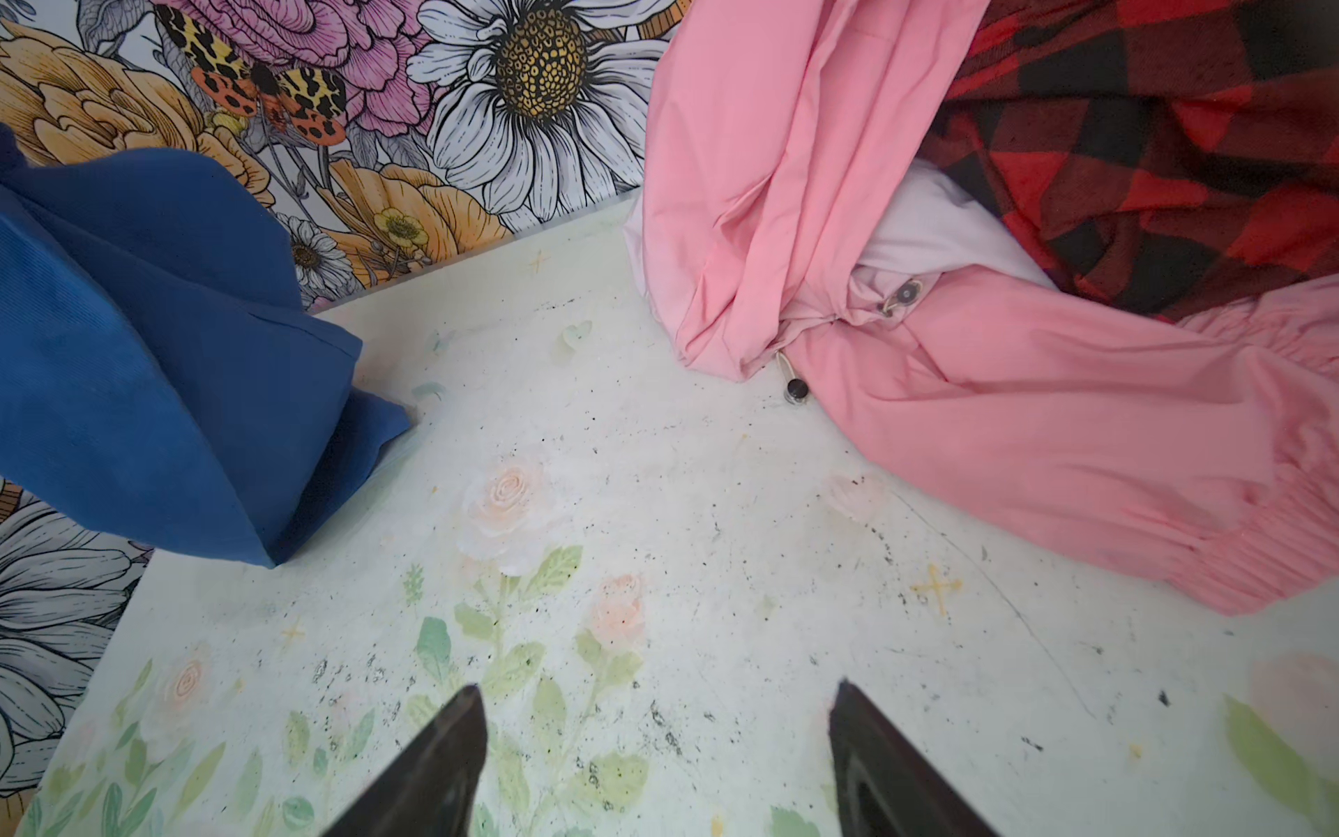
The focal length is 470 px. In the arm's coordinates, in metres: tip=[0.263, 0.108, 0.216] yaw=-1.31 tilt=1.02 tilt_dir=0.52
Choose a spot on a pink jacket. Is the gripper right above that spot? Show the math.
Pink jacket: pixel (1127, 437)
Where the gripper would land: (790, 712)
Gap right in the picture ≈ 0.167 m
Gap up in the picture ≈ 0.097 m
Picture right, in the arm's axes = (cos(yaw), sin(yaw)) = (cos(-1.31), sin(-1.31)) = (0.258, -0.966)
Picture up, in the arm's axes = (-sin(yaw), cos(yaw)) = (0.966, 0.258)
Move = gap right × picture right + gap up × picture up = 0.167 × (0.258, -0.966) + 0.097 × (0.966, 0.258) = (0.137, -0.136) m
Goal = tip + move = (0.263, 0.108) + (0.137, -0.136) = (0.400, -0.028) m
Length of the move = √(0.137² + (-0.136)²) = 0.193 m
Lined up (within 0.02 m)? 0.193 ≥ 0.02, so no
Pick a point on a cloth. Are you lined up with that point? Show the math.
Cloth: pixel (188, 425)
Where the gripper would land: (790, 712)
Gap right in the picture ≈ -0.345 m
Gap up in the picture ≈ 0.157 m
Picture right, in the arm's axes = (cos(yaw), sin(yaw)) = (cos(-1.31), sin(-1.31)) = (0.258, -0.966)
Picture up, in the arm's axes = (-sin(yaw), cos(yaw)) = (0.966, 0.258)
Move = gap right × picture right + gap up × picture up = -0.345 × (0.258, -0.966) + 0.157 × (0.966, 0.258) = (0.063, 0.374) m
Goal = tip + move = (0.263, 0.108) + (0.063, 0.374) = (0.326, 0.482) m
Length of the move = √(0.063² + 0.374²) = 0.379 m
Lined up (within 0.02 m)? 0.379 ≥ 0.02, so no
